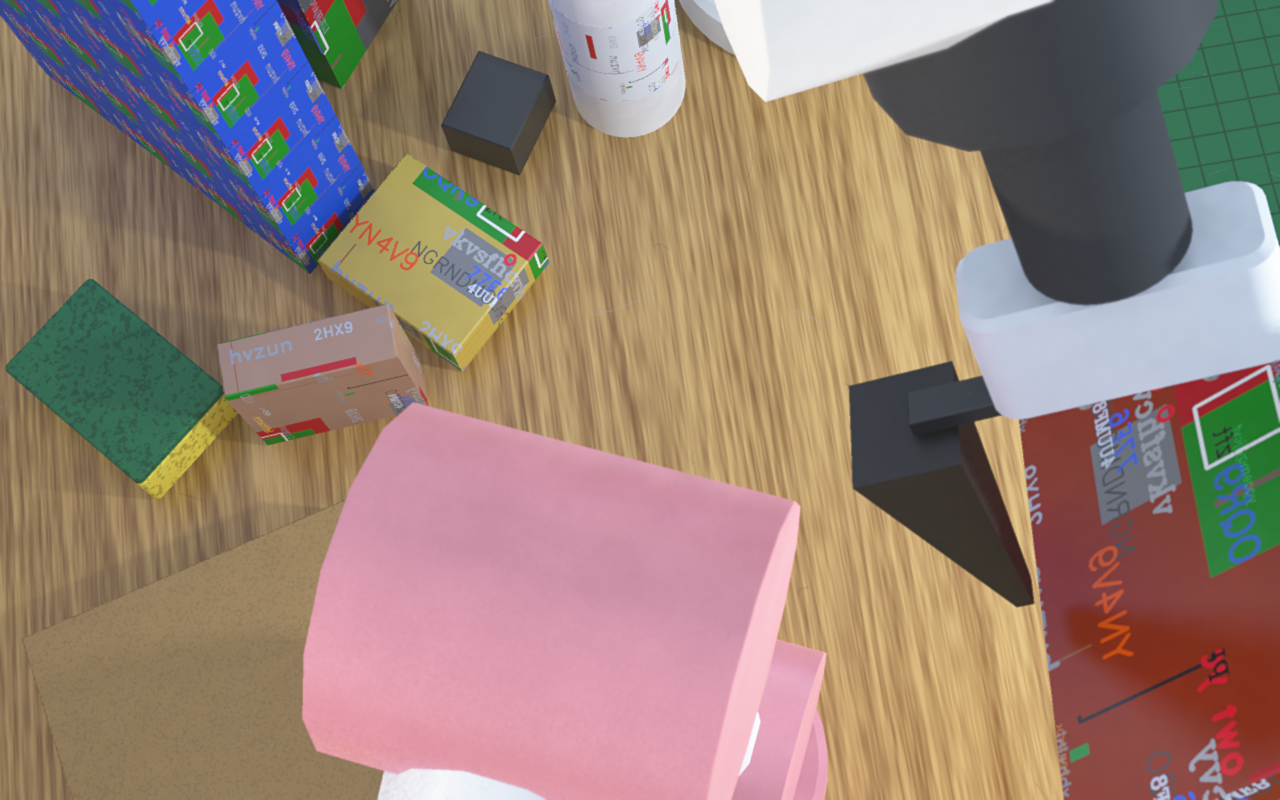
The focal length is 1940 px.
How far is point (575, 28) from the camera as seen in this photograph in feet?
3.019

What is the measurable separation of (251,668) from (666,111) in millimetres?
352

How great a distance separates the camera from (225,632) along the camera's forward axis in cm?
92.0

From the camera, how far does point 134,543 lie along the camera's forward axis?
97.2 centimetres

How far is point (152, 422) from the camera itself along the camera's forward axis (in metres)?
0.955

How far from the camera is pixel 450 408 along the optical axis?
0.979 meters

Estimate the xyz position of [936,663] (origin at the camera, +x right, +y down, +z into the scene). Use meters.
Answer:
(0.140, 0.124, 0.916)

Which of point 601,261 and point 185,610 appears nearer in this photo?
point 185,610

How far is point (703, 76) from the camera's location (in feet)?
3.369

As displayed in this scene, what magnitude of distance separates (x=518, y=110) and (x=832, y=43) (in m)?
0.614

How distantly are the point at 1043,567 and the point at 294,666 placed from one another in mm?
411

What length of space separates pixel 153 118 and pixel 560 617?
0.569 meters

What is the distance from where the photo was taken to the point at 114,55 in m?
0.872

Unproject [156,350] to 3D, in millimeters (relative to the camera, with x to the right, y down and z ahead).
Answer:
(-241, -25, 967)

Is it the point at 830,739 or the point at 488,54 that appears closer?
the point at 830,739

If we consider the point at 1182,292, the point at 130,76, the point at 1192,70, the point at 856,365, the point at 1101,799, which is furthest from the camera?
the point at 1192,70

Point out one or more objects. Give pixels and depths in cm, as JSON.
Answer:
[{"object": "box", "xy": [322, 374], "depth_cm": 91.0}, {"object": "block", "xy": [499, 112], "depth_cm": 99.6}]

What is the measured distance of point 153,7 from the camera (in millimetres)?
764
